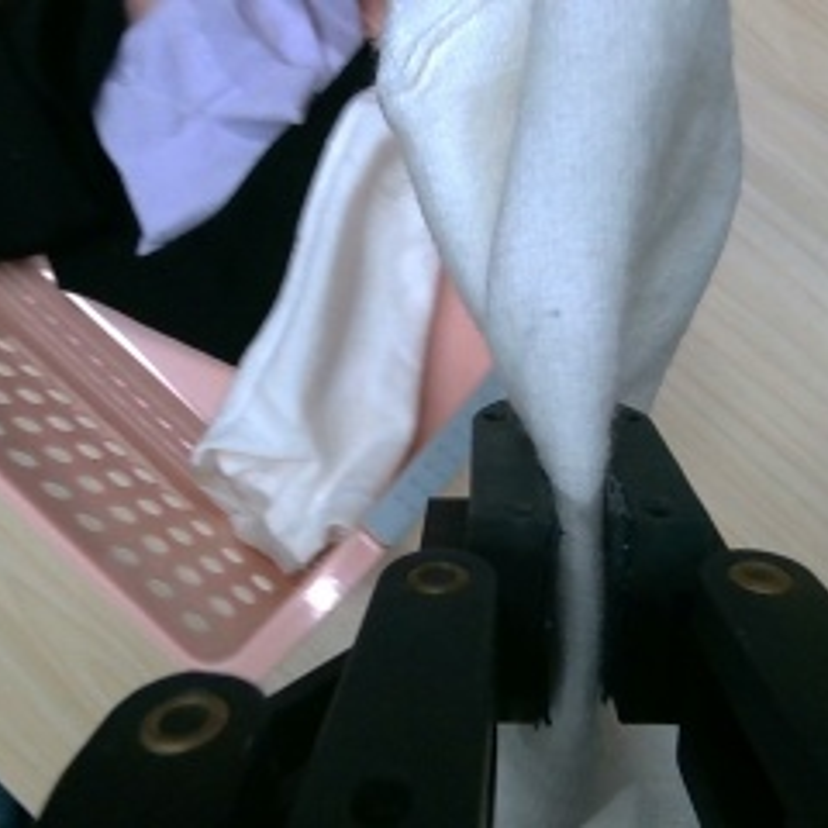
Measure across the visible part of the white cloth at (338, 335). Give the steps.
Actual span ~ 5.5 cm
Endpoints: (274, 308), (420, 371)
Span in pixels = sqrt((420 - 274)**2 + (371 - 308)**2) = 159 px
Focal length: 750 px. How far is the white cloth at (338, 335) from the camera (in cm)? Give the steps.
Depth = focal length * actual span / span in pixels = 750 * 5.5 / 159 = 25.9 cm
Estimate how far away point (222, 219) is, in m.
0.273
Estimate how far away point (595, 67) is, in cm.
8.2
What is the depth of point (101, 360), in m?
0.298
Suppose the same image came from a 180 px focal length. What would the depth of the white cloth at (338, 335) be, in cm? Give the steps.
Depth = focal length * actual span / span in pixels = 180 * 5.5 / 159 = 6.2 cm
